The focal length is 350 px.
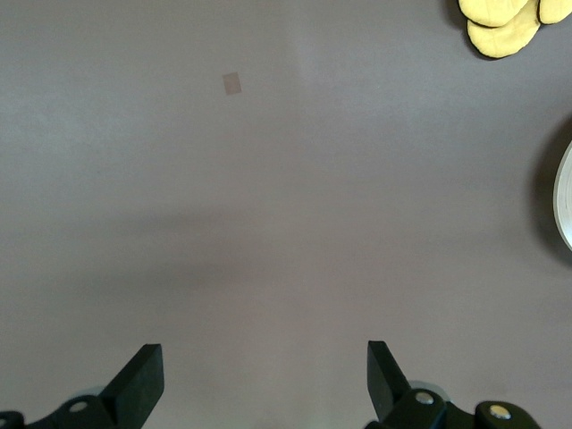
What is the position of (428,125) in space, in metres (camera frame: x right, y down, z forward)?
(0.215, -0.143, 0.532)

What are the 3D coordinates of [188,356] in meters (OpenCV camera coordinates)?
(-0.179, 0.245, 0.612)

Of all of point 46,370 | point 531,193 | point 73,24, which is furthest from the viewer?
point 46,370

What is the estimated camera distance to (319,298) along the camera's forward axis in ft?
1.934

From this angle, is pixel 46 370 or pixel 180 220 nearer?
pixel 180 220

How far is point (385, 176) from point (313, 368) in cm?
36.0

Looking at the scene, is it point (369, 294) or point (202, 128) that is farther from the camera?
point (369, 294)

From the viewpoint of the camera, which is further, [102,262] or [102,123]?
[102,262]

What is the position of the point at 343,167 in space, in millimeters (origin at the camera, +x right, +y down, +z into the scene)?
(86, -80, 544)

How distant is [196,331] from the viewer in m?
0.602

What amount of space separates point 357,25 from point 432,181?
0.860 feet

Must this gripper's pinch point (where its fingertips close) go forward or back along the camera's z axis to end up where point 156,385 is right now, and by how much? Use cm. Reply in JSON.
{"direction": "back", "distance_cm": 2.0}

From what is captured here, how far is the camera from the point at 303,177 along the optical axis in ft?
1.793

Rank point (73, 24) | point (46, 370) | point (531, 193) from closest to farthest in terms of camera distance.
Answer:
point (73, 24) → point (531, 193) → point (46, 370)

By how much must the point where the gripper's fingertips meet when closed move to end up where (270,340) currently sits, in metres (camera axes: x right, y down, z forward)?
(-0.022, 0.151, 0.441)

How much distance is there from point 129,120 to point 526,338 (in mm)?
763

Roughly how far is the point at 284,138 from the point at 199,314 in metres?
0.328

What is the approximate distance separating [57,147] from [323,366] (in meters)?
0.573

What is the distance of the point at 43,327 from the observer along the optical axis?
60.0 centimetres

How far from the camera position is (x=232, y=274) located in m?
0.580

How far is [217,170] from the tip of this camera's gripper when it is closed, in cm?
41.6

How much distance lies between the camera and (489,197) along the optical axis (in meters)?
0.555

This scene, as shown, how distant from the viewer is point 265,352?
611 millimetres

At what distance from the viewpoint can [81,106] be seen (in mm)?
524

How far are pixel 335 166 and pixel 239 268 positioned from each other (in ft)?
0.749

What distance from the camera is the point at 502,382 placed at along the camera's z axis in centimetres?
62.5

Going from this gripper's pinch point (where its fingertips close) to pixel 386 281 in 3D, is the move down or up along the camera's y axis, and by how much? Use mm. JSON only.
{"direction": "down", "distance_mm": 44}
